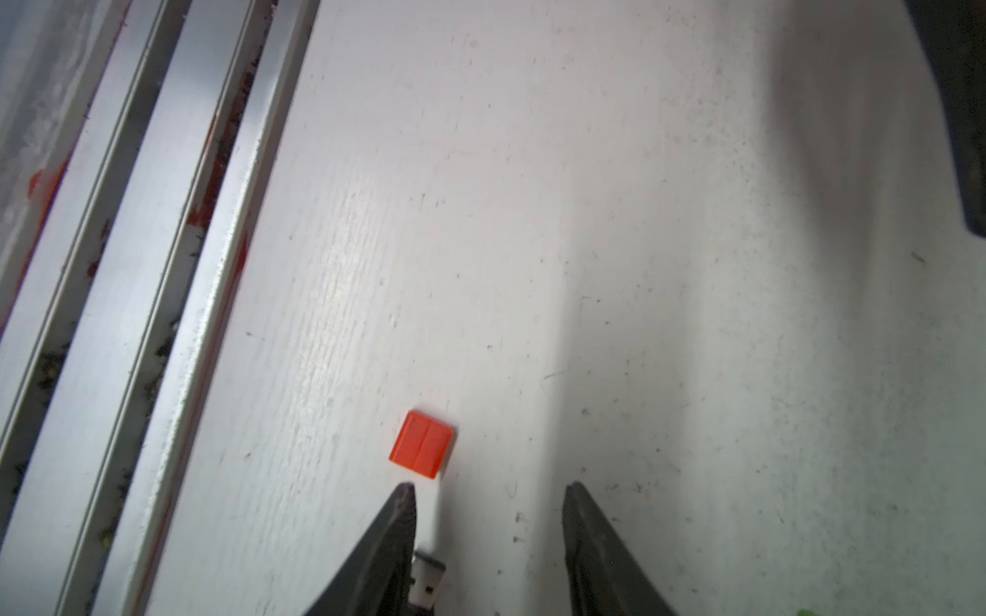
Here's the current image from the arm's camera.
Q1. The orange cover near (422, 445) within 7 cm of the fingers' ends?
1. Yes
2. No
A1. 1

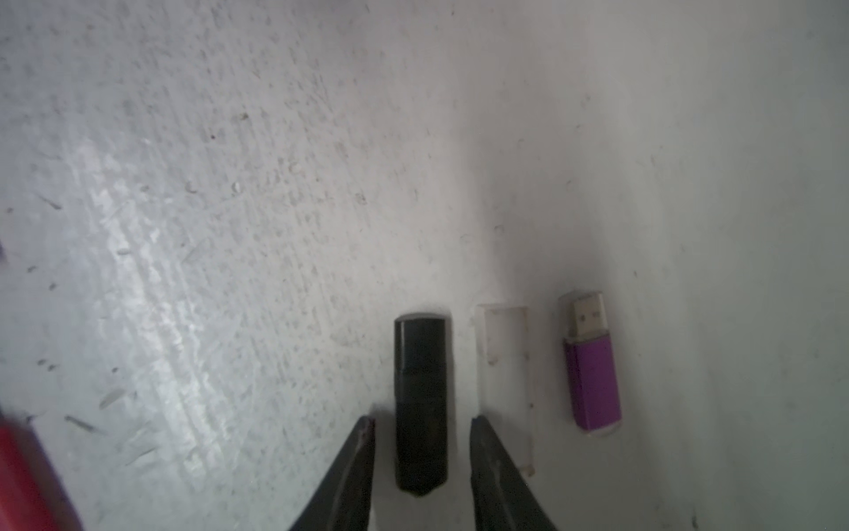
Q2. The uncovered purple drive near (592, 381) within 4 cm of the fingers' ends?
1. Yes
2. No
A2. 2

